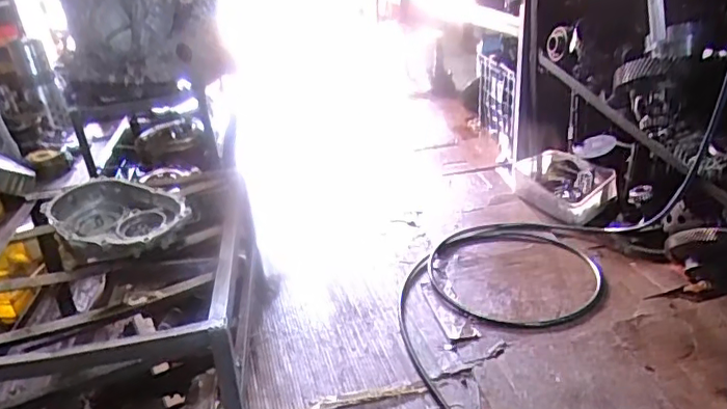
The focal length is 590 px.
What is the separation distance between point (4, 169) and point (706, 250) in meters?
2.32

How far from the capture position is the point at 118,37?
2081mm

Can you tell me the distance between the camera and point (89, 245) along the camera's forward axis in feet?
3.65

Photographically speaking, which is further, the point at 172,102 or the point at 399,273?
the point at 172,102

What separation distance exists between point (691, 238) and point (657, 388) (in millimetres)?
370

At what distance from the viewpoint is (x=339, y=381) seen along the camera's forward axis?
1176 mm

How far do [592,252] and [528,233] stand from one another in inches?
6.39

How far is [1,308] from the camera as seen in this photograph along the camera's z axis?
149.5cm

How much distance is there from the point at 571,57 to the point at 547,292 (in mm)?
603

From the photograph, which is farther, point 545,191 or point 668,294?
point 545,191

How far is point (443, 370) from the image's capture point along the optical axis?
116.7 centimetres

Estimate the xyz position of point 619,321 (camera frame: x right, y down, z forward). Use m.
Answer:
(0.532, 0.243, 1.233)

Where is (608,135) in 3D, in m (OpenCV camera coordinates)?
(0.665, -0.188, 1.612)

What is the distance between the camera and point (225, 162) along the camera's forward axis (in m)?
2.01

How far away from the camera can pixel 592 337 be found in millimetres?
1204

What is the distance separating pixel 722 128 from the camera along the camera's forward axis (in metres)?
1.17

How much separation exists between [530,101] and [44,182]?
184.7cm

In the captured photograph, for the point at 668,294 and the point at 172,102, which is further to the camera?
the point at 172,102

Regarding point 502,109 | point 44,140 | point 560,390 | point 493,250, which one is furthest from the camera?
point 44,140

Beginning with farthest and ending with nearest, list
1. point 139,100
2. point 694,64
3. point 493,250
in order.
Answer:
point 139,100 → point 493,250 → point 694,64

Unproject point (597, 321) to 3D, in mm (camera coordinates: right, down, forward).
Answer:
(488, 243, 1235)

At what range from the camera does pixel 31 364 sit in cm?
87.6

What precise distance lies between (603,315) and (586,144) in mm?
551
